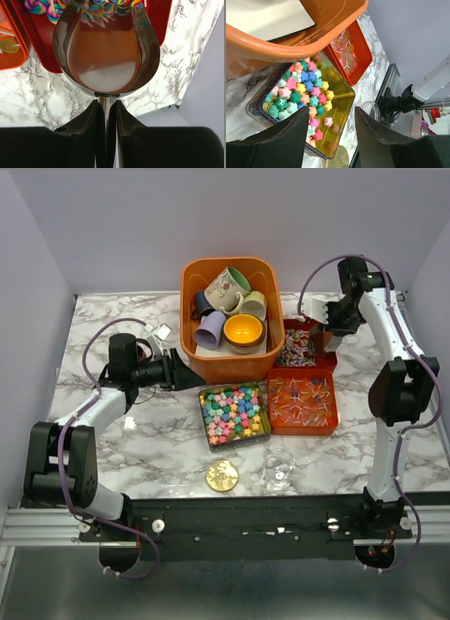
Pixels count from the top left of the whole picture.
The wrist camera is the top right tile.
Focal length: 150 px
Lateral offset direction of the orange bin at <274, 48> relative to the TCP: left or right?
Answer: Left, no doubt.
